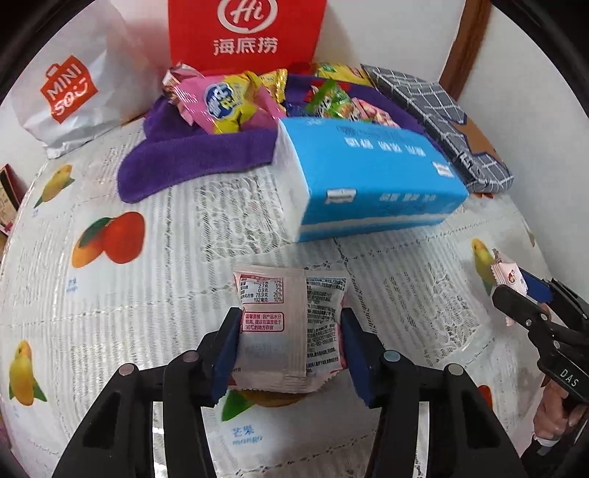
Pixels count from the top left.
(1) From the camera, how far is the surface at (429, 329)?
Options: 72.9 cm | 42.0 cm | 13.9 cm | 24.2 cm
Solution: 13.9 cm
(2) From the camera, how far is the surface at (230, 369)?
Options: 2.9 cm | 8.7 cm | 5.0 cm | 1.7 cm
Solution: 8.7 cm
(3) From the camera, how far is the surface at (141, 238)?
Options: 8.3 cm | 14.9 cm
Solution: 14.9 cm
